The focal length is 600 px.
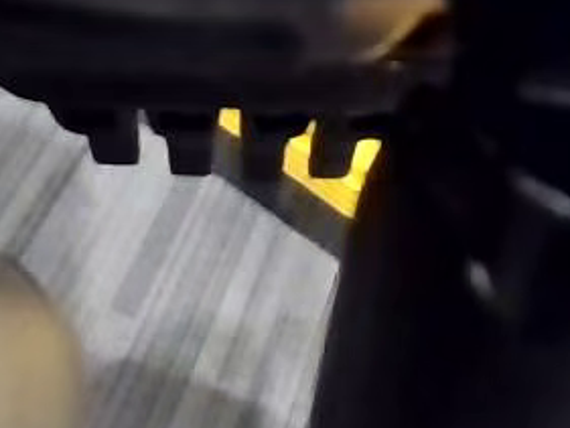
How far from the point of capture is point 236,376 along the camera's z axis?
70.8 cm

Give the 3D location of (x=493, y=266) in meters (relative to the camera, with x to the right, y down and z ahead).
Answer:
(0.014, 0.004, 0.042)

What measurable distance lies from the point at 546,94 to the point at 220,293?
0.685 m

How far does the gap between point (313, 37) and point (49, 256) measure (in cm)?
62.2

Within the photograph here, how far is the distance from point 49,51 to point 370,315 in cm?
3.8

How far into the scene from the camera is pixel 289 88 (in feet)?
0.209

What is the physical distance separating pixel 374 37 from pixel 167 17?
0.018 metres

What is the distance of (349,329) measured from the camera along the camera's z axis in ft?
0.174

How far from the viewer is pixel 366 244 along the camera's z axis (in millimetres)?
52

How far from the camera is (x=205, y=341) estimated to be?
69.5cm

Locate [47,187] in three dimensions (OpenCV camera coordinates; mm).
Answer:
(-251, -26, 634)

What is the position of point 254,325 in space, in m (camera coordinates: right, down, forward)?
(-0.035, 0.137, 0.734)

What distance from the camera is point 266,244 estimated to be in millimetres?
768

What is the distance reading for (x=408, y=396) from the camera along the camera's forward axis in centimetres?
4.7

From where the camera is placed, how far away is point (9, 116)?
62.8 cm

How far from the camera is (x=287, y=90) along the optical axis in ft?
0.209

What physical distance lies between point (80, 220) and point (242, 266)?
20.3 centimetres

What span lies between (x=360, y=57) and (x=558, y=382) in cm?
3.1
